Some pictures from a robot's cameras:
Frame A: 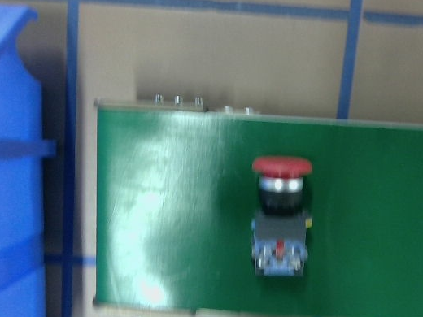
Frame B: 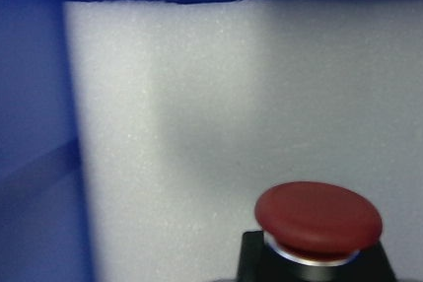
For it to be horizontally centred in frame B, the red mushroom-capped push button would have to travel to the left.
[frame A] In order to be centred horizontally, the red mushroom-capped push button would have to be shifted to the left.
